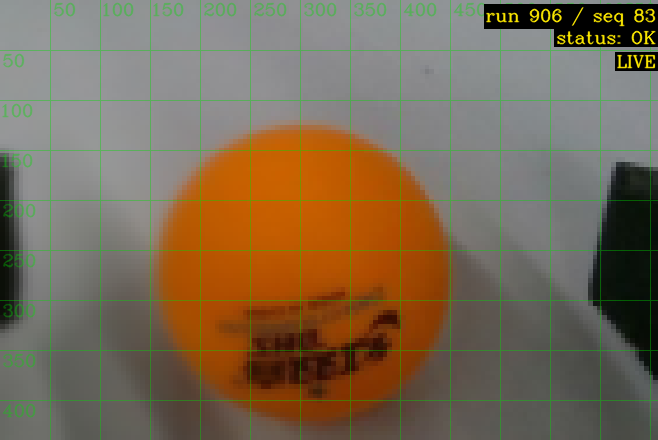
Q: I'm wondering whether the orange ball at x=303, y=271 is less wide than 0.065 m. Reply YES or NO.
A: YES
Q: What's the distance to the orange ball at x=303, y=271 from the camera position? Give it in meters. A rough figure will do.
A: 0.07 m
